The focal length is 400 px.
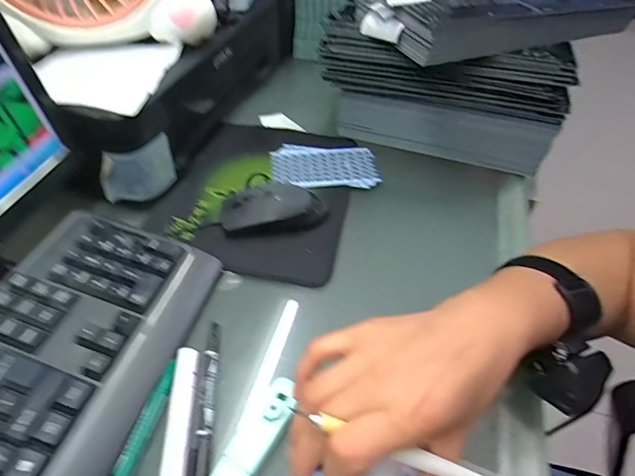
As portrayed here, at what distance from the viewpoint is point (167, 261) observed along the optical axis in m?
0.352

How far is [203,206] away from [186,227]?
0.038m

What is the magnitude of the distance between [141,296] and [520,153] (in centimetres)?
44.5

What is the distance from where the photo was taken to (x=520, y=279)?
0.312 meters

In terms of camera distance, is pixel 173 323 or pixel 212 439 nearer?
pixel 212 439

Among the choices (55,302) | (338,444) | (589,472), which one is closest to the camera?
(338,444)

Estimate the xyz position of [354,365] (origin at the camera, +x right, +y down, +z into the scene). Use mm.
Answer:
(21, 76, 245)

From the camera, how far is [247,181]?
0.477 metres

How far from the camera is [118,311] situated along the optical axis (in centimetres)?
31.1

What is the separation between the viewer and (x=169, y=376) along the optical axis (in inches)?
11.78

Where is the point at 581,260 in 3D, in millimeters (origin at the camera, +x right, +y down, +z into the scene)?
(215, 19, 365)

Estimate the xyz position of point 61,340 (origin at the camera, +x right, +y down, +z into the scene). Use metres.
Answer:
(-0.198, 0.079, 0.287)

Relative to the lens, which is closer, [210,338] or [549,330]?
[549,330]

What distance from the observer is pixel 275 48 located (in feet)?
2.107

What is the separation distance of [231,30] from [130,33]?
131 millimetres

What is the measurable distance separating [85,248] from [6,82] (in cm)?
14.9

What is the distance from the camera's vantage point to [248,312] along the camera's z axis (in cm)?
35.5

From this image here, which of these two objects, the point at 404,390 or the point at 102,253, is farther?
the point at 102,253

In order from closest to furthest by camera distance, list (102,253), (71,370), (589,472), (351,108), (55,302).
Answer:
(71,370)
(55,302)
(102,253)
(351,108)
(589,472)

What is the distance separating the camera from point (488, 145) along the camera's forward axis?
50.7cm

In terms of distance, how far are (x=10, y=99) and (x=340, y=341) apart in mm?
327

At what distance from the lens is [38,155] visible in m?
0.335

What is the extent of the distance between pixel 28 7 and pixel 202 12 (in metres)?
0.171
